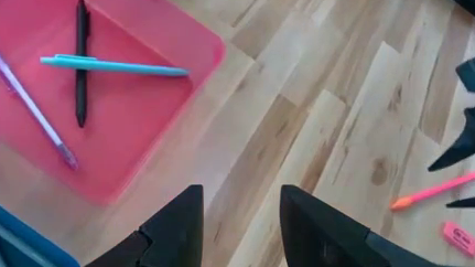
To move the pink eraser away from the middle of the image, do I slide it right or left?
right
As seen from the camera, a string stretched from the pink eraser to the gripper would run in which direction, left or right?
left
